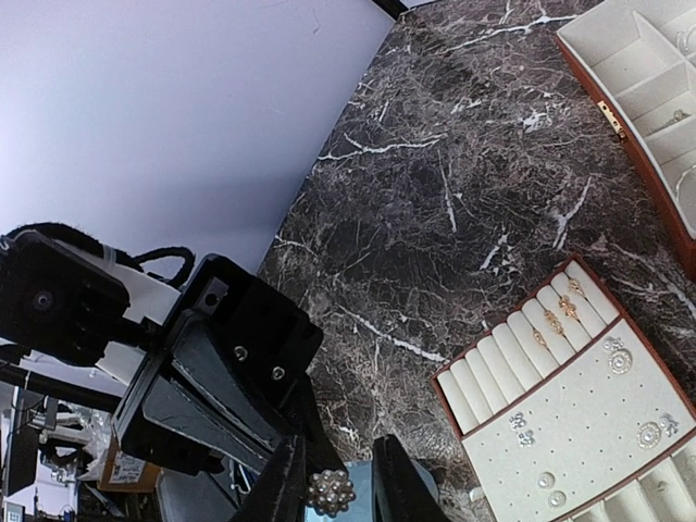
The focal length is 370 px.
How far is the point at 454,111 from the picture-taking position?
415 mm

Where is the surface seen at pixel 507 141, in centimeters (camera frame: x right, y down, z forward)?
(17.3, -12.2, 33.9)

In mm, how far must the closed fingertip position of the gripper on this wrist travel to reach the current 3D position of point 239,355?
73

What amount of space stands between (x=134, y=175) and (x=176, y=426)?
557 mm

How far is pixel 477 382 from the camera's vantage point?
261 mm

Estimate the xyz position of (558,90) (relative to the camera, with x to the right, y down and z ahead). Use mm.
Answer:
(223, -172, 303)

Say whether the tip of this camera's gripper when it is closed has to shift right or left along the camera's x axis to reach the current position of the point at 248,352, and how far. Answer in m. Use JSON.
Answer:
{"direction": "left", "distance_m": 0.039}

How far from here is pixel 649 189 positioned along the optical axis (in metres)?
0.204

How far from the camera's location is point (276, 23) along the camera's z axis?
1.882 ft

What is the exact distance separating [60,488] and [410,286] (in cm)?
414.9

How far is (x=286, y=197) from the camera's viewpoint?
2.290 feet

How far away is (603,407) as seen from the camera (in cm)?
18.2

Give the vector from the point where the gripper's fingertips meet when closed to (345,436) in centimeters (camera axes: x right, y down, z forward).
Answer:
(0.8, 13.7, 28.0)

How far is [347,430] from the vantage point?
0.375m

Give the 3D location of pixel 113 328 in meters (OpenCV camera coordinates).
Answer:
(-0.081, 0.024, 0.117)

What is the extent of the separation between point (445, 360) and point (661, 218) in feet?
0.719

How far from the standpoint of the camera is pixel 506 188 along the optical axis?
326mm

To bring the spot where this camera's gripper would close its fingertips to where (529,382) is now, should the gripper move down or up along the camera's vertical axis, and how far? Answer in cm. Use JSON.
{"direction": "down", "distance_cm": 3.3}

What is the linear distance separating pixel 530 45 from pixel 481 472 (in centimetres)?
44.1

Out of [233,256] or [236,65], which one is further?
[233,256]

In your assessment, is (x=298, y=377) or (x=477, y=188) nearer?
(x=298, y=377)

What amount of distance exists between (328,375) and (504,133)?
336mm

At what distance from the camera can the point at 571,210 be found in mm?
265

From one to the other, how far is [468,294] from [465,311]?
1.6 cm

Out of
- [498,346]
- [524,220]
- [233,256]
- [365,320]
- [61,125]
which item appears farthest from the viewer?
[233,256]

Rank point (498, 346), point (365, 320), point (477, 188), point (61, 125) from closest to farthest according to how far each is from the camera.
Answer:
point (498, 346)
point (477, 188)
point (365, 320)
point (61, 125)
